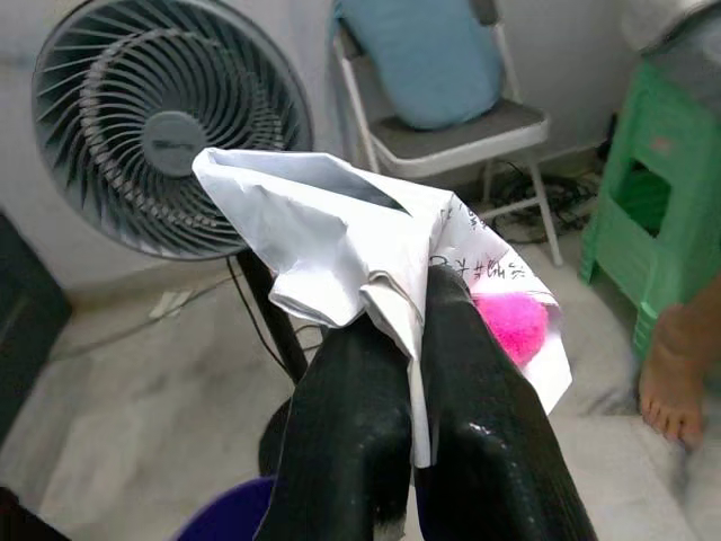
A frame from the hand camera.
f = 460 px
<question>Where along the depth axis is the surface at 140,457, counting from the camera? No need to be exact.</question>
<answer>96 centimeters</answer>
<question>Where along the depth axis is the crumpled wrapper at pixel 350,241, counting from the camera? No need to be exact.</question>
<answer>7 centimeters</answer>
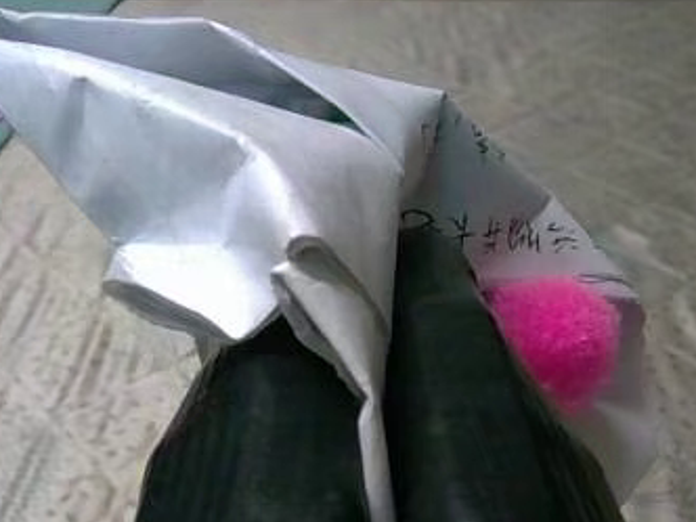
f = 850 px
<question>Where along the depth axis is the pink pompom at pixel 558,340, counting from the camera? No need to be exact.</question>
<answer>10 centimeters</answer>
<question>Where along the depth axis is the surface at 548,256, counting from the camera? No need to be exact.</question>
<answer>11 centimeters</answer>
